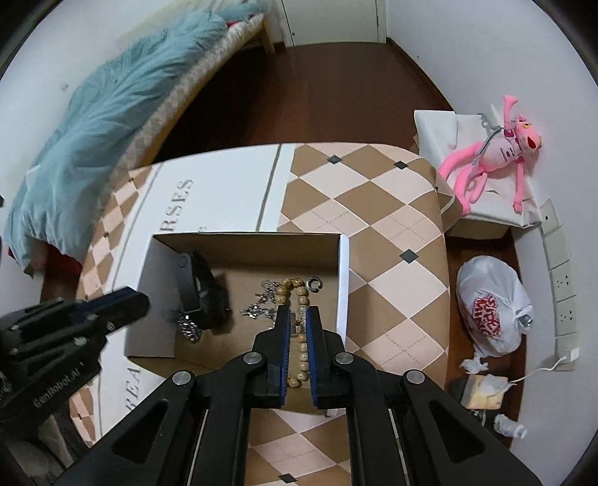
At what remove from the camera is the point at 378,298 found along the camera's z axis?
0.651ft

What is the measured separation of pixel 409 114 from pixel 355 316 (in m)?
1.117

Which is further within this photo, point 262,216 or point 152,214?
point 152,214

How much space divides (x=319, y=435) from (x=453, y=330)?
571 mm

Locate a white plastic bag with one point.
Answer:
(493, 306)

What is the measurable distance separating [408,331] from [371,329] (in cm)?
3.5

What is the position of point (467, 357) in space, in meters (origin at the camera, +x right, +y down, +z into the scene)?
(0.494, 0.300, 0.487)

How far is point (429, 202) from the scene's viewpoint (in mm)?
221

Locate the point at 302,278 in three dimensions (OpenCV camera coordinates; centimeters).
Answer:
(0.5, 2.2, 21.6)

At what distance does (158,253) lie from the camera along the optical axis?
7.63 inches

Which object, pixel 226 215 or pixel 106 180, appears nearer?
pixel 226 215

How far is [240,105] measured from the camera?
1.115 m

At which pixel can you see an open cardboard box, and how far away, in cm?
[344, 283], 13.9 cm

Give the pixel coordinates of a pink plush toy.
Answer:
(497, 149)

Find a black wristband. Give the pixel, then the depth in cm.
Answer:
(197,288), 18.3 cm

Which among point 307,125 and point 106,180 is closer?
point 106,180

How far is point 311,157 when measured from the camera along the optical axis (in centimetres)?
27.4

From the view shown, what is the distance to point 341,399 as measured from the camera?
6.3 cm

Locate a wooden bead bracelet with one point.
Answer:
[299, 292]

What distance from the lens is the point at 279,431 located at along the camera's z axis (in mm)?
167

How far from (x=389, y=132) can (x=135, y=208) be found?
971 mm

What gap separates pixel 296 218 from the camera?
24.4 centimetres

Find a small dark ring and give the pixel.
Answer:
[315,283]
